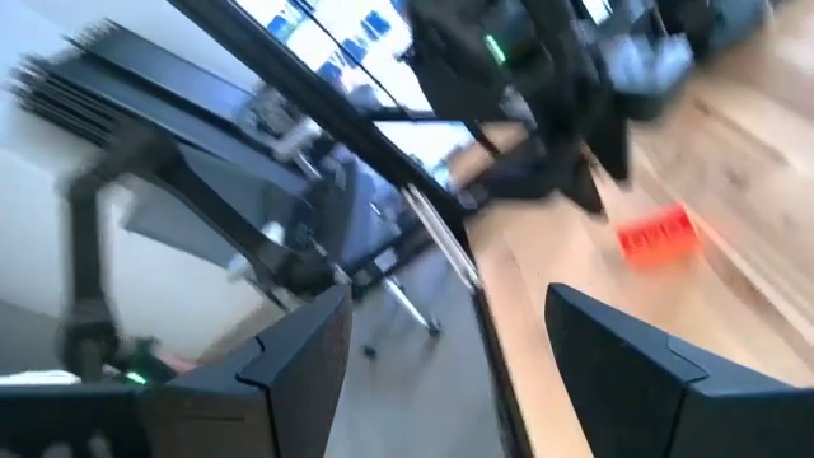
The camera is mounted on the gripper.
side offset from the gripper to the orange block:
0.211 m right
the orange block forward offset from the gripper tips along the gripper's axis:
0.256 m
